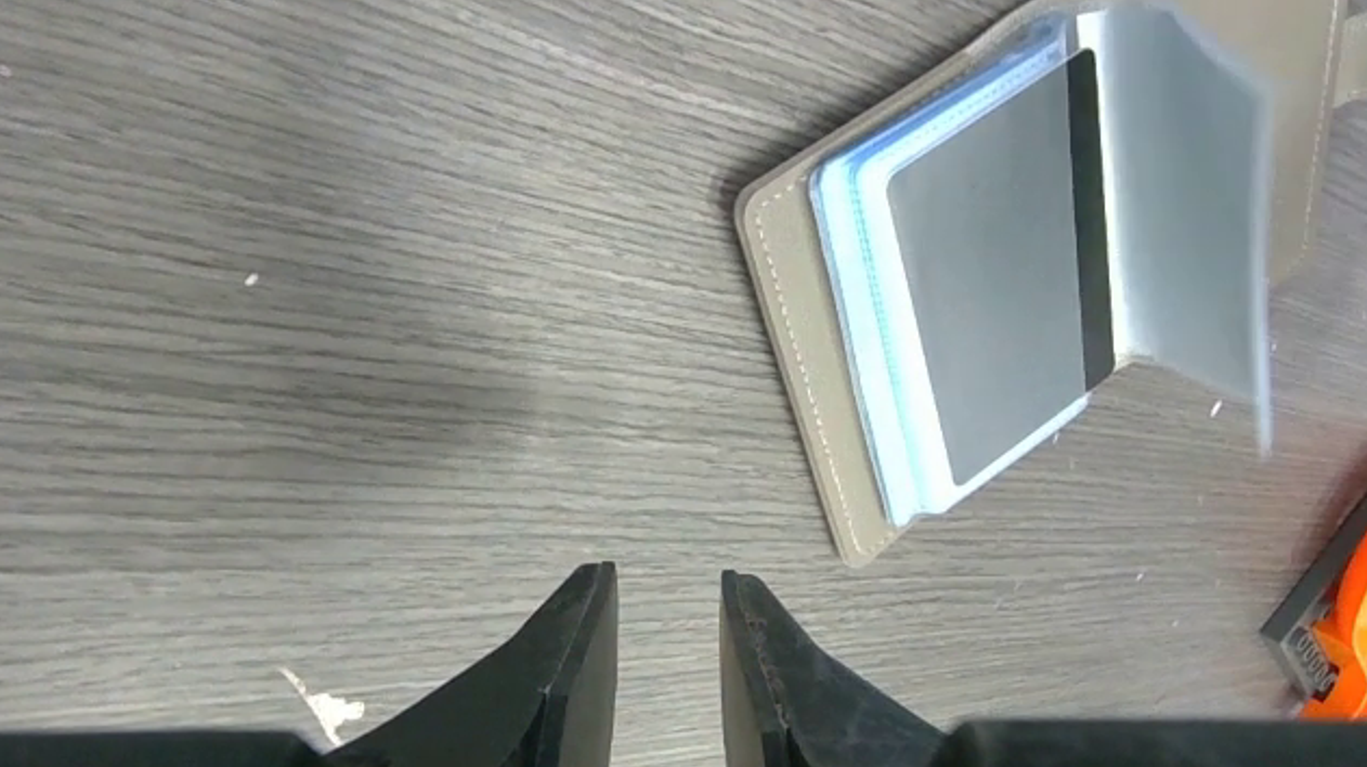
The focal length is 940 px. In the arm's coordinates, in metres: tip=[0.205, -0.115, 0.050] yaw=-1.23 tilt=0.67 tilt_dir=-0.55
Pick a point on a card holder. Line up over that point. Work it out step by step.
Card holder: at (1030, 271)
Where the gripper would land: (554, 485)
Error right in the image ≈ 0.111 m
Error up in the image ≈ 0.030 m
Image right, in the arm's axes = (cos(yaw), sin(yaw)) = (cos(-1.23), sin(-1.23)) = (0.334, -0.942)
Image up, in the arm's axes = (-sin(yaw), cos(yaw)) = (0.942, 0.334)
Move = error right × image right + error up × image up = 0.111 × (0.334, -0.942) + 0.030 × (0.942, 0.334) = (0.065, -0.095) m
New position = tip + move = (0.205, -0.115) + (0.065, -0.095) = (0.270, -0.210) m
Length of the move = √(0.065² + (-0.095)²) = 0.115 m
Lined up already (within 0.02 m)? 0.115 ≥ 0.02, so no
